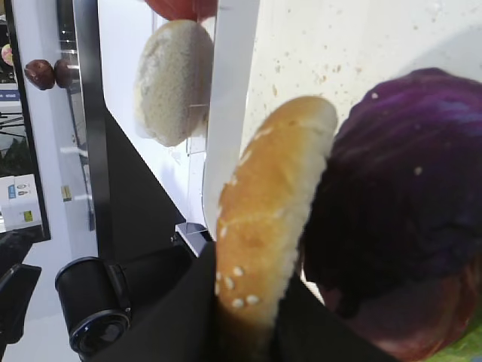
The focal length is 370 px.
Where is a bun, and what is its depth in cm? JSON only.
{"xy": [175, 73], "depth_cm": 24.0}
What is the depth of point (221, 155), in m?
0.271
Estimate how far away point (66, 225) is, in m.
1.687
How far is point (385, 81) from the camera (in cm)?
14.8
